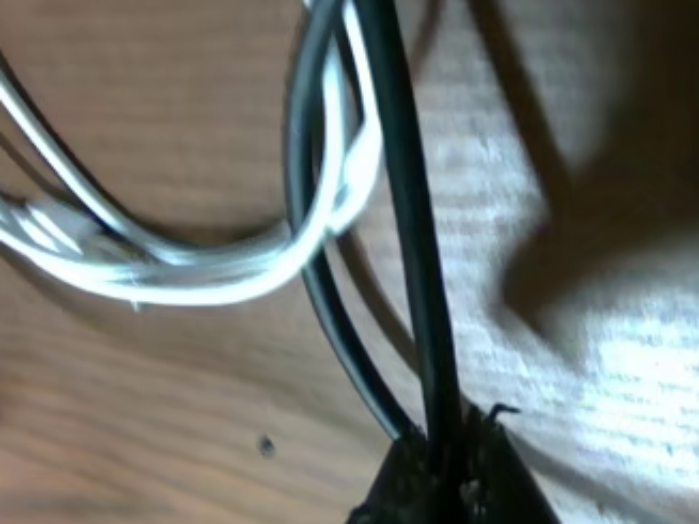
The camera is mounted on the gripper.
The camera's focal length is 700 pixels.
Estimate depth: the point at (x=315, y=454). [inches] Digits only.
5.8
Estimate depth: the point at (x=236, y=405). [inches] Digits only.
5.9
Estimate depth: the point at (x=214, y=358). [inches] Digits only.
5.8
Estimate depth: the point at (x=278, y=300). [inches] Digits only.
5.1
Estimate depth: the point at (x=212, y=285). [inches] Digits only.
5.2
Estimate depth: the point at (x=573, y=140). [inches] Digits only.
3.6
